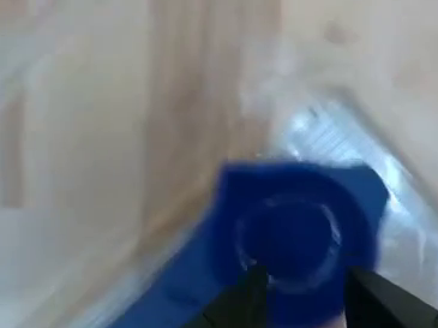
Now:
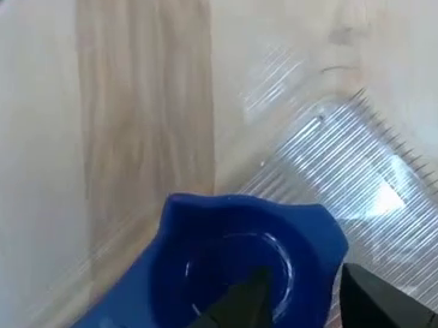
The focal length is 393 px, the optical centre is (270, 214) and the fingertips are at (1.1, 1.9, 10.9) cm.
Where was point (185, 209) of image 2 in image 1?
[240, 177]
